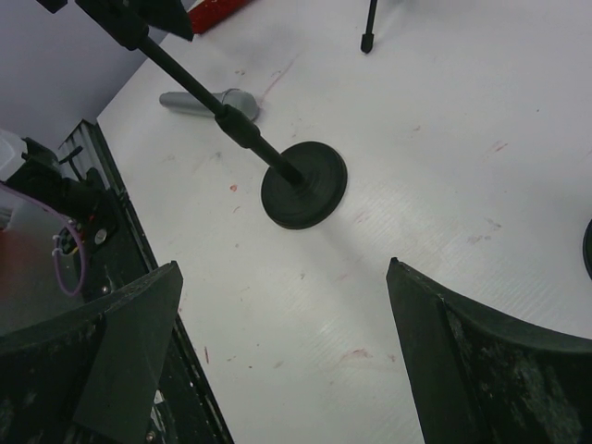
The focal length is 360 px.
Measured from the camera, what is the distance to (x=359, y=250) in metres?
0.370

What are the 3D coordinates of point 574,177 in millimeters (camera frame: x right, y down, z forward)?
(228, -39, 296)

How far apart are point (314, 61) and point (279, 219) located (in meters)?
0.241

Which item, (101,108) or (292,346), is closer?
(292,346)

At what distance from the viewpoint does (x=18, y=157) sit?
1.725ft

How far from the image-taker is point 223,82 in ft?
1.967

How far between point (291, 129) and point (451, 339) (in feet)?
1.392

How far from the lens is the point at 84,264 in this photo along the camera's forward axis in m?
0.601

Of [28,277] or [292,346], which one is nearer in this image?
[292,346]

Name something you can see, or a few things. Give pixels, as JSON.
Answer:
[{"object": "red microphone", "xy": [217, 11]}]

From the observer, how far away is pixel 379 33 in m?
0.462

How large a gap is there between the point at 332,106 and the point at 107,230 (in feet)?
1.387

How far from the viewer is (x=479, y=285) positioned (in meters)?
0.303

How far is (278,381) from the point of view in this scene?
36.3cm

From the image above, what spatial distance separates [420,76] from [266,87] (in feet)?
0.749

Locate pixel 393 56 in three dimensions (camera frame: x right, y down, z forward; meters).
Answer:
(0.115, -0.203, 0.437)

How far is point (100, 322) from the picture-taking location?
89mm
